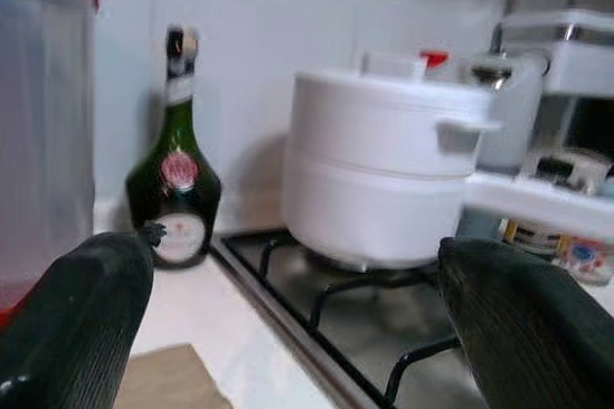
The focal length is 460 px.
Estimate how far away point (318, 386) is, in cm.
34.2
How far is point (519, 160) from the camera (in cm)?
54.0
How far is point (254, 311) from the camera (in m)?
0.428
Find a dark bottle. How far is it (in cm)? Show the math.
Pixel: (175, 187)
Edges: (173, 27), (173, 267)
Size in pixels = 267 - 27 = 240 px
Physical size ≈ 23.1 cm
Depth = focal length * physical size / size in pixels = 460 * 23.1 / 240 = 44.3 cm
